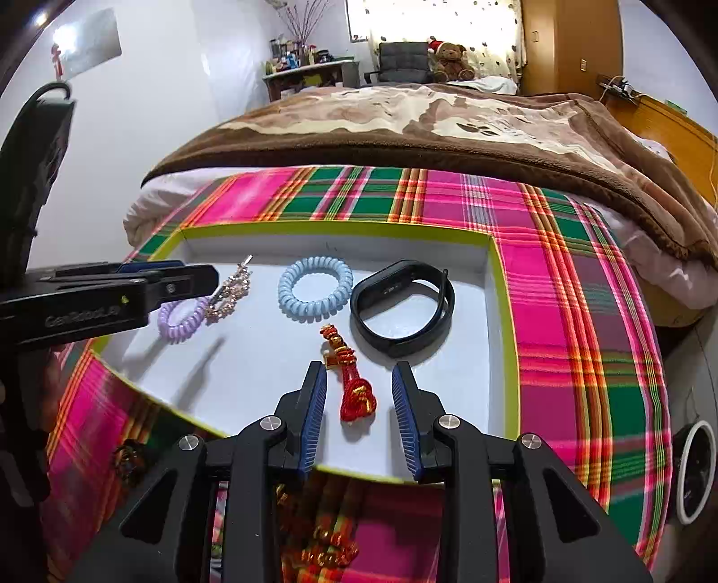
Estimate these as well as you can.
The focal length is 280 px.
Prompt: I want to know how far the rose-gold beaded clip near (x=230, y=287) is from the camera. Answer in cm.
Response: Looks like 19.8 centimeters.

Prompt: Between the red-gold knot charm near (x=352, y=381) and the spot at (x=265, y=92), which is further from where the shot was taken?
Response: The spot at (x=265, y=92) is further.

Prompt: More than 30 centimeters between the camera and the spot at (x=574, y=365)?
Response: no

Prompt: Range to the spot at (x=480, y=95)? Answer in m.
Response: Around 1.106 meters.

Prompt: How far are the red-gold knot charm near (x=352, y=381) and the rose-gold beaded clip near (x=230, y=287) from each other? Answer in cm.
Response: approx 12.6 centimeters

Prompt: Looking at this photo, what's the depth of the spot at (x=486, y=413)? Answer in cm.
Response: It's roughly 12.5 centimeters from the lens.

